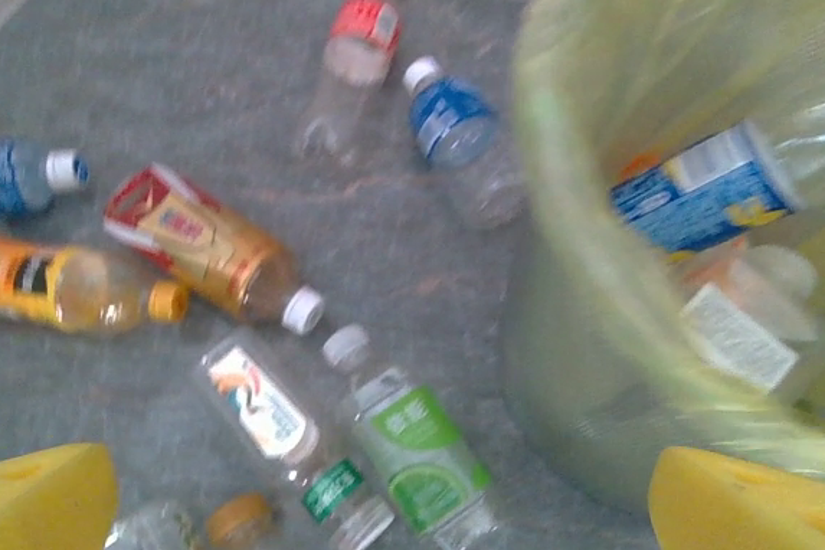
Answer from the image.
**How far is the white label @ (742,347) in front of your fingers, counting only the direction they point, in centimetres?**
17.6

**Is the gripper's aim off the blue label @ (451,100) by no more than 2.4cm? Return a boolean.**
false

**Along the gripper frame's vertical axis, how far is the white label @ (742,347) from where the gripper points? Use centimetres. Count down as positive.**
9.8

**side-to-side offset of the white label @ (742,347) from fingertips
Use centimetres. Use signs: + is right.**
19.0

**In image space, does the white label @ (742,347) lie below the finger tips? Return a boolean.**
false

